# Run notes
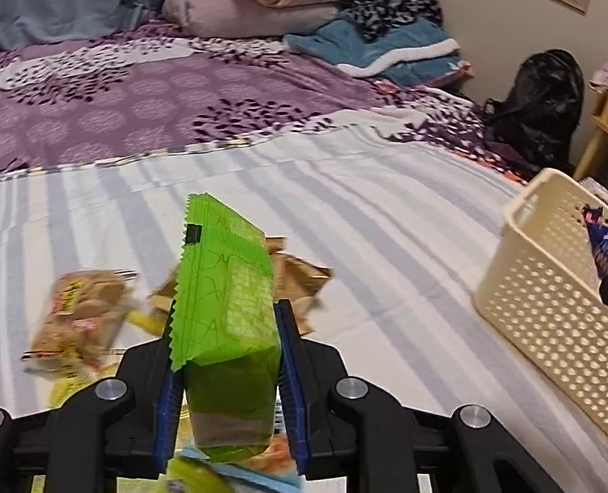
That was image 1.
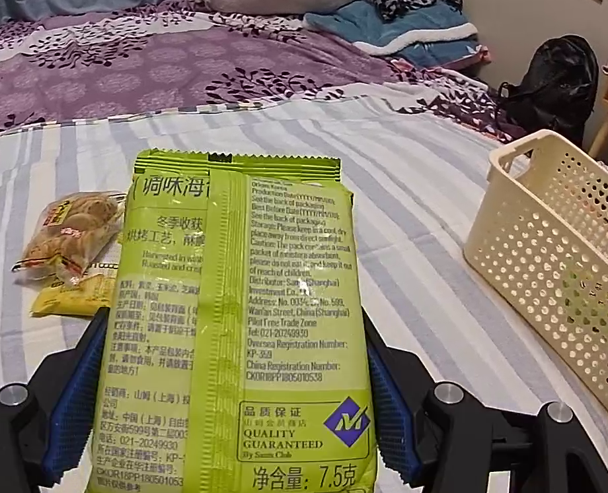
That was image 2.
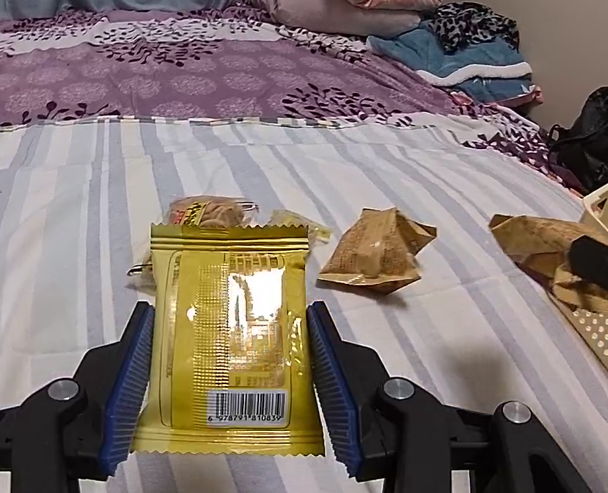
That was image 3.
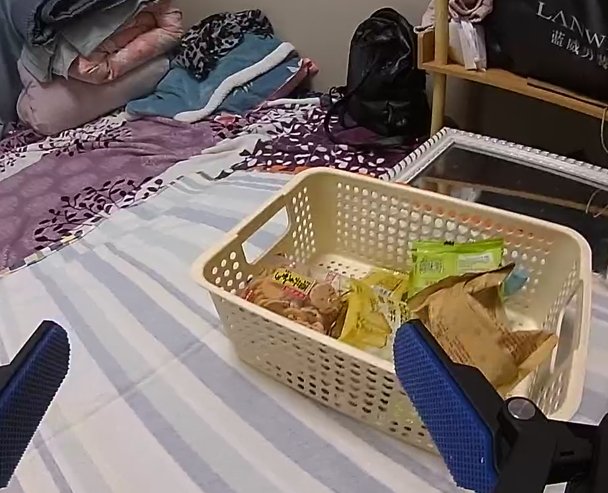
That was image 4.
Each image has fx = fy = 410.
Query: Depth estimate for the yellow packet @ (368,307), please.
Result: The camera is 11.6 inches from the yellow packet @ (368,307).
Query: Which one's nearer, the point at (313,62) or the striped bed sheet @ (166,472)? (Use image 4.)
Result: The striped bed sheet @ (166,472).
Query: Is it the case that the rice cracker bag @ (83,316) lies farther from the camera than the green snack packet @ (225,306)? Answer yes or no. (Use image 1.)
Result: yes
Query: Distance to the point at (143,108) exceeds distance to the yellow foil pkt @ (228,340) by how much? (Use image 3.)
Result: I'd say 21.4 inches.
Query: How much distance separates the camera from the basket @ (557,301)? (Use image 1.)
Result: Maybe 11.7 inches.
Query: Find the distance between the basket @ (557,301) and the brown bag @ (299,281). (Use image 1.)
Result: It's about 9.0 inches.
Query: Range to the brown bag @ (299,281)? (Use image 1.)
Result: Somewhere near 13.3 inches.
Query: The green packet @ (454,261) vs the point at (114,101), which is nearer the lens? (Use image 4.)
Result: The green packet @ (454,261) is nearer the lens.
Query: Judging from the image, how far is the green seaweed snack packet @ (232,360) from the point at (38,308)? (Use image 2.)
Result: I get 9.2 inches.
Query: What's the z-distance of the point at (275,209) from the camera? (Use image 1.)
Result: Depth: 18.4 inches.
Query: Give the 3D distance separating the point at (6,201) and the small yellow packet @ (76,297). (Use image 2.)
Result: Best guess: 7.3 inches.
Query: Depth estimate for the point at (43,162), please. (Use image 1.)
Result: That's 22.4 inches.
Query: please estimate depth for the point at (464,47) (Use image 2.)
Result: I'd estimate 46.5 inches.
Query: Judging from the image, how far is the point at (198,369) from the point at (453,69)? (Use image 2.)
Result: They're about 53.5 inches apart.
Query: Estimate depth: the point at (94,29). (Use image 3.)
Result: The camera is 36.8 inches from the point at (94,29).
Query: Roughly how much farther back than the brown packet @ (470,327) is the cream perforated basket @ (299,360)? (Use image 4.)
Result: About 2.2 inches further away.
